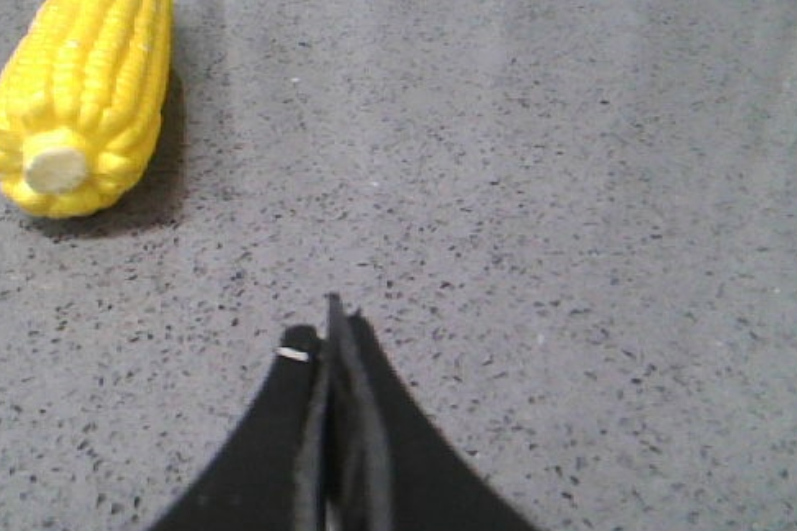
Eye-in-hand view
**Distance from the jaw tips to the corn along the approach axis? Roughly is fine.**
112 millimeters

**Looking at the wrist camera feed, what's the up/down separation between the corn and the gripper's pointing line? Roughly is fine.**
7 millimeters up

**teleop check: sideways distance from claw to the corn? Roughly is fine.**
70 millimeters left

